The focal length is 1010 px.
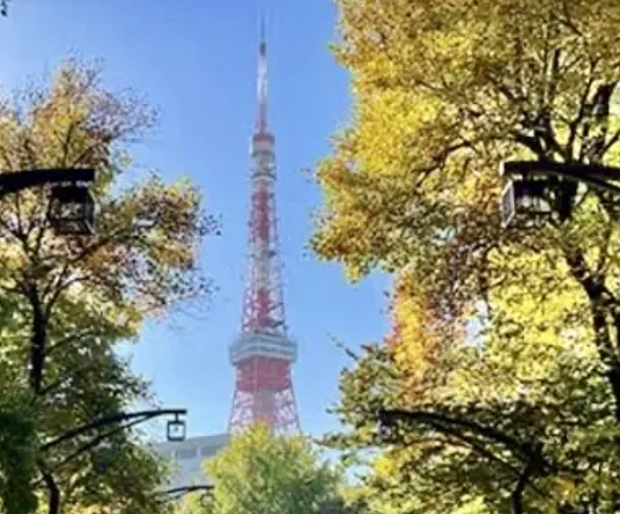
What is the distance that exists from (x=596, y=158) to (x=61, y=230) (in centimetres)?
899

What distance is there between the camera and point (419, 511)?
16939 mm

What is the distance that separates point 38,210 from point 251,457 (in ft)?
118

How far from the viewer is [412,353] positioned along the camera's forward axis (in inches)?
697

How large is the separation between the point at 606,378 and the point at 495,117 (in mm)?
4525

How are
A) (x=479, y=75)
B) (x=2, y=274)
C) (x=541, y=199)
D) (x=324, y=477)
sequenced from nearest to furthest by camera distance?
(x=541, y=199)
(x=479, y=75)
(x=2, y=274)
(x=324, y=477)

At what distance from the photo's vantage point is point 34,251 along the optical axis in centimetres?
2054

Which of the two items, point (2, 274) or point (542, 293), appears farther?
point (2, 274)

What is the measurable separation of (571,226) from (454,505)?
6.19m

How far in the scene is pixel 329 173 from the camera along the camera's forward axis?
16.9m

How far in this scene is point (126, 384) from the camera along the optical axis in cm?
2228

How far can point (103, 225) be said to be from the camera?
21.2 m

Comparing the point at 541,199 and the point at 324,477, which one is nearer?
the point at 541,199

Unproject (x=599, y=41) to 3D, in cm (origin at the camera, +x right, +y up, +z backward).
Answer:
(401, 298, -1417)

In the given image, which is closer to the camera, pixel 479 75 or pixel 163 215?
pixel 479 75

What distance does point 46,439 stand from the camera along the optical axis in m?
19.4

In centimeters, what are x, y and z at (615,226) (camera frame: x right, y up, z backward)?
(402, 39, -1331)

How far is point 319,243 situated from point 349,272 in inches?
27.7

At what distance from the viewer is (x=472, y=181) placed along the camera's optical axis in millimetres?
16621

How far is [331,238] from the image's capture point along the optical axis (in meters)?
16.4

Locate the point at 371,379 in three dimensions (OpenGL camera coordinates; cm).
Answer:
(107, -212, -1726)

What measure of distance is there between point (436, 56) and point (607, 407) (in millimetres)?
5882

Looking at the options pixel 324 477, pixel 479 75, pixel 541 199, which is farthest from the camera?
pixel 324 477
